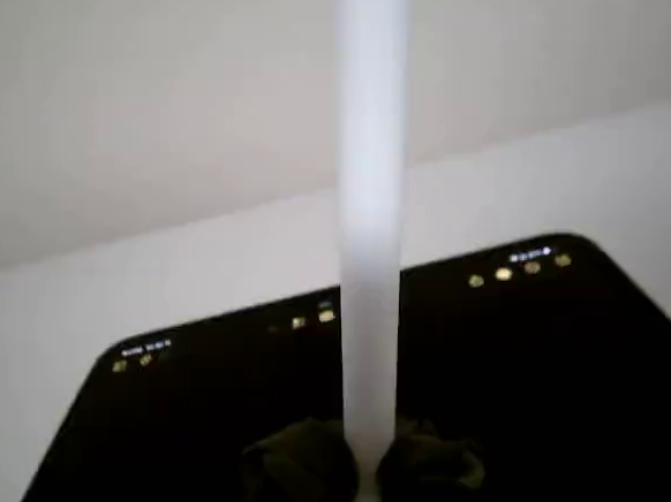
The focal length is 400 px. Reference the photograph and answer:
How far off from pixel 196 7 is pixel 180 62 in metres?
0.029

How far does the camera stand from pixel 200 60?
224mm

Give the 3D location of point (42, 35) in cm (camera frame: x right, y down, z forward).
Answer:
(-16.2, -12.0, 21.3)

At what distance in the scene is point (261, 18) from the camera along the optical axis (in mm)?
217

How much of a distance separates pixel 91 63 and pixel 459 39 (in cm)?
20.7

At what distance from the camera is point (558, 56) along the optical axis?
0.796 feet

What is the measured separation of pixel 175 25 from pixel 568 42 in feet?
0.708

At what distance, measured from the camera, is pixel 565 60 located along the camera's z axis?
24.4 centimetres

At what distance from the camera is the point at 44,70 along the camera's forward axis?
0.222 metres

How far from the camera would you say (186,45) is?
22.1cm

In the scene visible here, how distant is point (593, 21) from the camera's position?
234 mm

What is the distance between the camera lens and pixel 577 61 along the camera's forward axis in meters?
0.244

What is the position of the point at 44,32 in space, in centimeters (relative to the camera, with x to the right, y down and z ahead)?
(-16.0, -12.0, 21.3)

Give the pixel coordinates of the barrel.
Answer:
(371,198)
